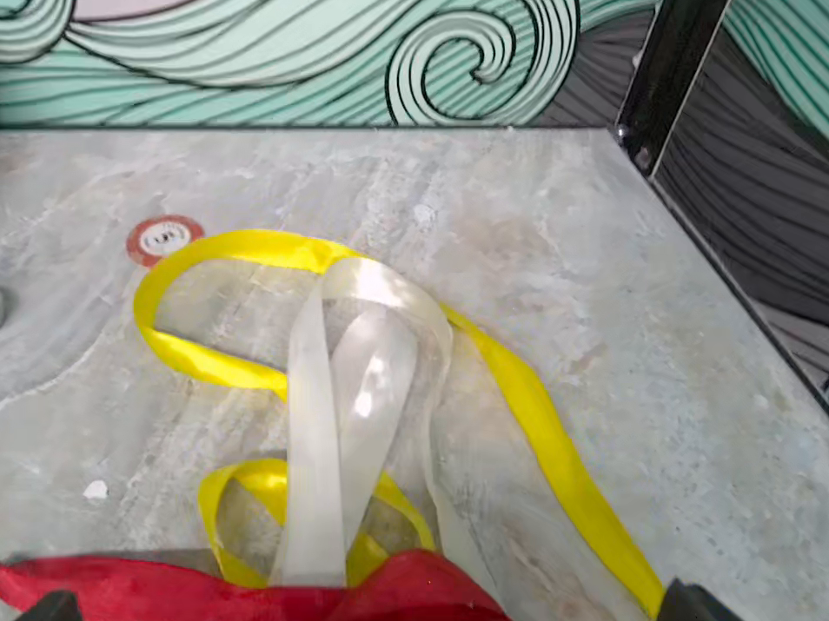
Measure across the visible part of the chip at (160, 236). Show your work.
Actual size ≈ 4.1 cm
Edge pixels: (129, 255), (191, 218)
Size in pixels = sqrt((191 - 129)^2 + (255 - 218)^2) = 72 px
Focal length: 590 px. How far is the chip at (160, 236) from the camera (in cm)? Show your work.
Distance = focal length * actual size / size in pixels = 590 * 4.1 / 72 = 33.6 cm
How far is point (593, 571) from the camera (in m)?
0.219
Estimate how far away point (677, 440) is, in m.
0.265
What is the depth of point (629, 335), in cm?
30.9
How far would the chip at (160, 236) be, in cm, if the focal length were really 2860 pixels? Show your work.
Distance = focal length * actual size / size in pixels = 2860 * 4.1 / 72 = 162.9 cm
